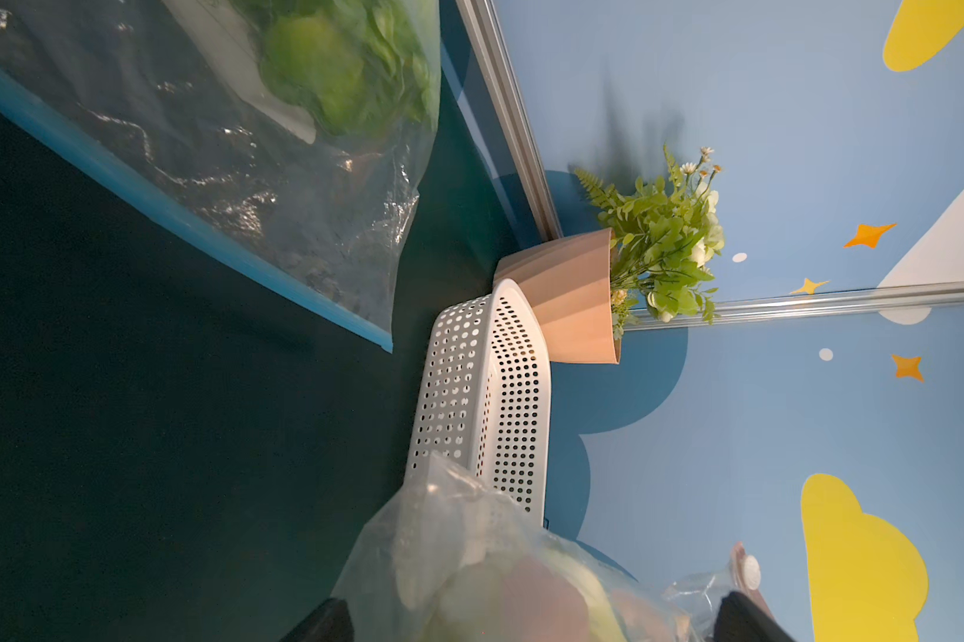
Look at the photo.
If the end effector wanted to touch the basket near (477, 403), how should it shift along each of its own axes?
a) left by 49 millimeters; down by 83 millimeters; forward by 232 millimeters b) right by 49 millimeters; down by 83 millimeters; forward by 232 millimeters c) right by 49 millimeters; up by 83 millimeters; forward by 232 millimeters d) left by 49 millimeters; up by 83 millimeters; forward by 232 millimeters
a
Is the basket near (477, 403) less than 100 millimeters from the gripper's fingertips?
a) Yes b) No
b
